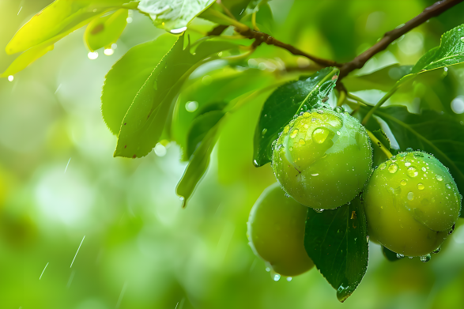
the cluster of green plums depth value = 8 inches.
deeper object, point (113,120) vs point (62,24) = Point (113,120).
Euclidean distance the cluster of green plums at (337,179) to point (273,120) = 2 inches.
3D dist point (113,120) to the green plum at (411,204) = 6 inches.
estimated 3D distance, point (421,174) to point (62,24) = 6 inches.
